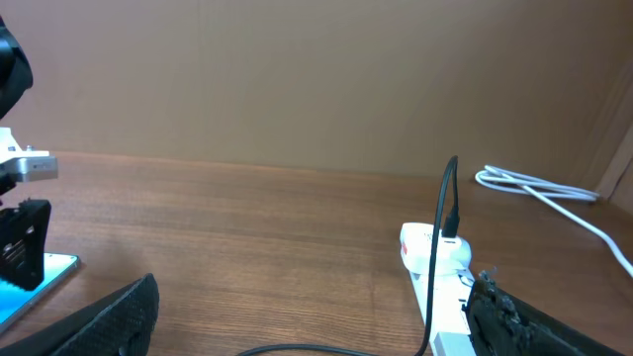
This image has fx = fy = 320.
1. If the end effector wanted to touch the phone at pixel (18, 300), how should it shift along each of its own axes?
28 centimeters left, 16 centimeters down, 15 centimeters forward.
